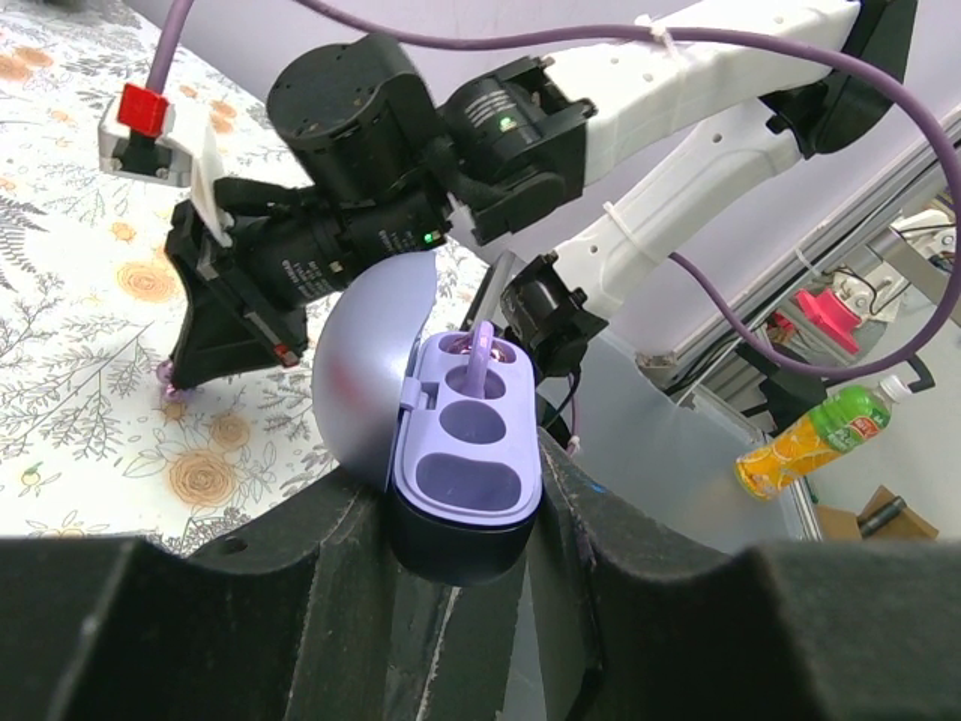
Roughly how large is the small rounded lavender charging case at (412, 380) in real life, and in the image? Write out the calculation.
Real span ≈ 5.7 cm
Opposite edges: (352, 284), (521, 551)
Span in the image = √((521 − 352)² + (551 − 284)²) = 316 px
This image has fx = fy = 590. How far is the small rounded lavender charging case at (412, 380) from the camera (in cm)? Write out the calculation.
Depth = focal length × real span / span in the image = 590 × 5.7 / 316 = 10.6 cm
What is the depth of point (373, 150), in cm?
27.2
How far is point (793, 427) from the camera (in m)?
0.739
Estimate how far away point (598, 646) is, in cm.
6.2
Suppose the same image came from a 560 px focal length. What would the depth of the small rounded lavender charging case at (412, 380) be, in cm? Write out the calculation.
Depth = focal length × real span / span in the image = 560 × 5.7 / 316 = 10.1 cm
